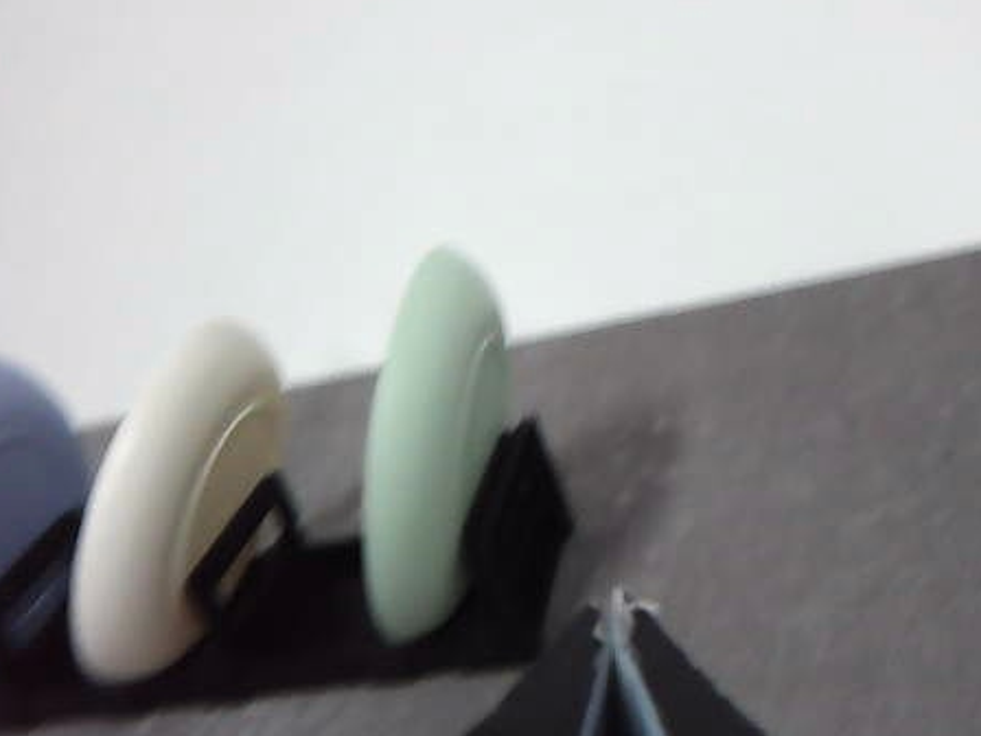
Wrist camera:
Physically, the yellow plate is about 0.177m in length.
